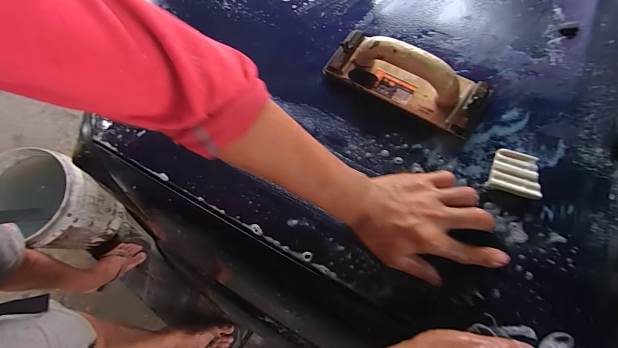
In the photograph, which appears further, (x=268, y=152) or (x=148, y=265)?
(x=148, y=265)

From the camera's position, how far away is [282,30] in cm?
53.4

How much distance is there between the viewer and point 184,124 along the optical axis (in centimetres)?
27.0

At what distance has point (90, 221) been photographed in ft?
3.358

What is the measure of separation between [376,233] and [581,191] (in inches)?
10.37

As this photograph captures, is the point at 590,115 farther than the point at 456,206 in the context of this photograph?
Yes

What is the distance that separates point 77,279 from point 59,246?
13.3 cm

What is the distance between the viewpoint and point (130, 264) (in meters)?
1.096

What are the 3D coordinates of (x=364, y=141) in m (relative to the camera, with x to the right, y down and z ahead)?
(0.080, -0.046, 0.435)

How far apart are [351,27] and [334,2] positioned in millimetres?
69

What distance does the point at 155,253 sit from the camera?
116.3 cm

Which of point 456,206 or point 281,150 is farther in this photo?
point 456,206

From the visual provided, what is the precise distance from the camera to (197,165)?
49.5cm

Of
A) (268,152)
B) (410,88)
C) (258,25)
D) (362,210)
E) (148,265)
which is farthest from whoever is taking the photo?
(148,265)

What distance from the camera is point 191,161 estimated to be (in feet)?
1.648

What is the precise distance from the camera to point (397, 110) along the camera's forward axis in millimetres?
434

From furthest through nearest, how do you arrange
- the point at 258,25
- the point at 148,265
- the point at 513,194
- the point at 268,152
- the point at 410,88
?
the point at 148,265 > the point at 258,25 > the point at 410,88 > the point at 513,194 > the point at 268,152

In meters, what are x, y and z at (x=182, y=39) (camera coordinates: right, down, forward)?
(-0.099, -0.106, 0.240)

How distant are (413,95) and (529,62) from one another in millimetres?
179

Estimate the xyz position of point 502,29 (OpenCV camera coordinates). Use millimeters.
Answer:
(295, -220, 465)

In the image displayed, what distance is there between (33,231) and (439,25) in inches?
43.05

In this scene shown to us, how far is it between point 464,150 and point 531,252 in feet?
0.474

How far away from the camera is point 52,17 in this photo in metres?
0.183
